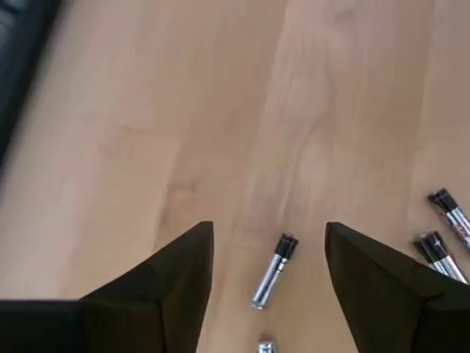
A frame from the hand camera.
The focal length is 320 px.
the small dark-tipped battery located at column 428, row 243 lateral position vs fingertips = Right: 83 mm
jaws-to-silver-and-black battery located at column 287, row 244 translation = Right: 12 mm / down: 37 mm / forward: 55 mm
the small dark-and-silver battery located at column 442, row 199 left-right offset from the fingertips = Right: 94 mm
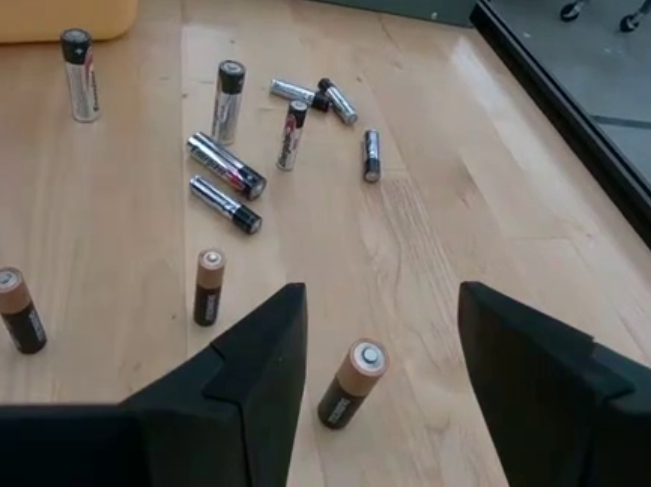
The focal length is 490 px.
the brown battery located at column 211, row 260 lateral position vs fingertips = Left: 57 mm
the copper-topped dark battery located at column 8, row 289 left-right offset from the fingertips = Left: 115 mm
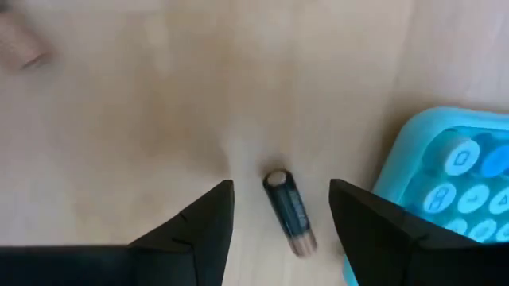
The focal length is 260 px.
the blue calculator located at column 444, row 177 lateral position vs fingertips = Right: 65 mm
